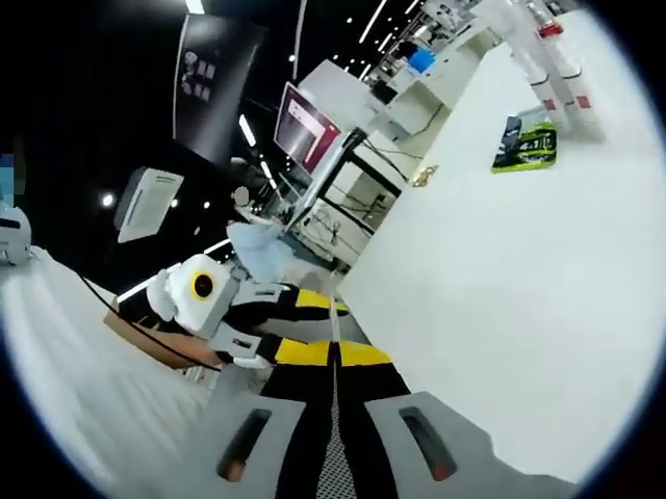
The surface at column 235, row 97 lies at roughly 524 mm from the camera.
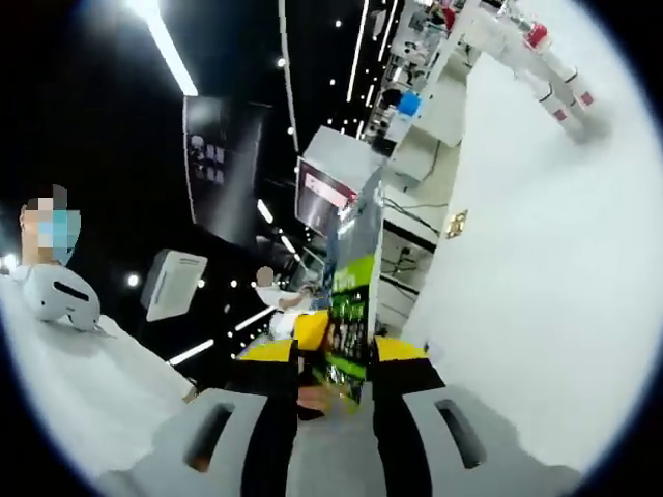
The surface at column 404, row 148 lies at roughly 3297 mm from the camera.
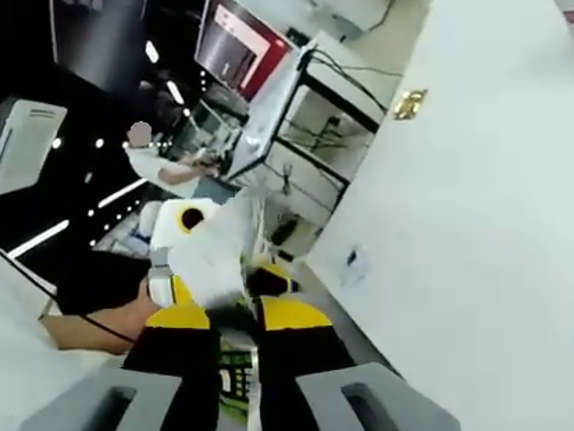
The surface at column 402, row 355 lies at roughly 253 mm from the camera.
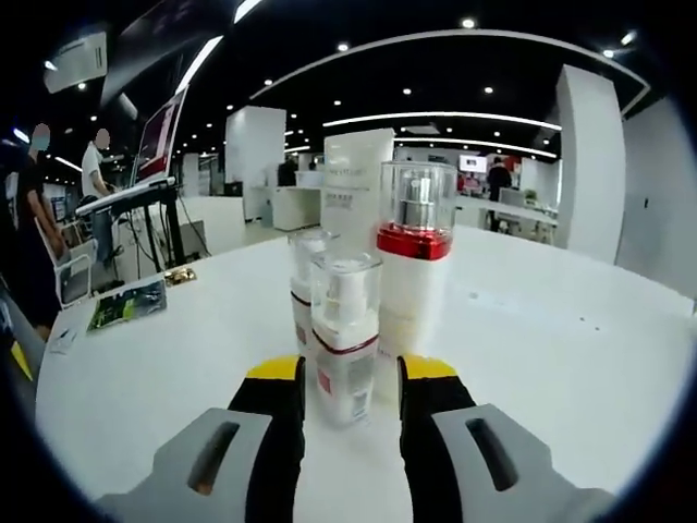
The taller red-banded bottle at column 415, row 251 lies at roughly 110 mm from the camera.
